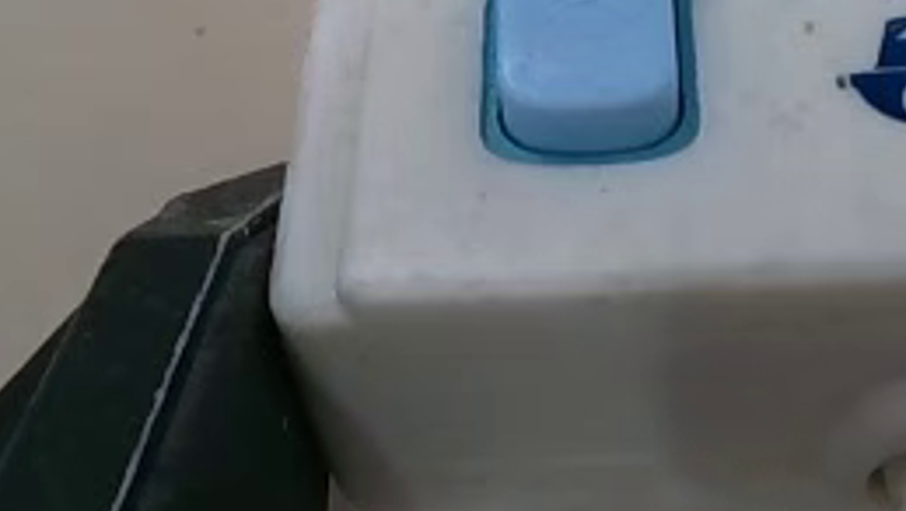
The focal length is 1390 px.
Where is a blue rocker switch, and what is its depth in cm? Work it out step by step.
Location: (589, 78)
Edge pixels: (487, 33), (680, 33)
Span in the image = 680 − 487 = 193 px
Physical span ≈ 1.1 cm
Depth = focal length × physical span ÷ span in the image = 1390 × 1.1 ÷ 193 = 7.9 cm
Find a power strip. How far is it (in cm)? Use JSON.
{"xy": [767, 148], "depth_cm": 7.8}
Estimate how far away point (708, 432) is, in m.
0.081
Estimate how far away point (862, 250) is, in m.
0.073
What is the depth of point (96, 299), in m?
0.071
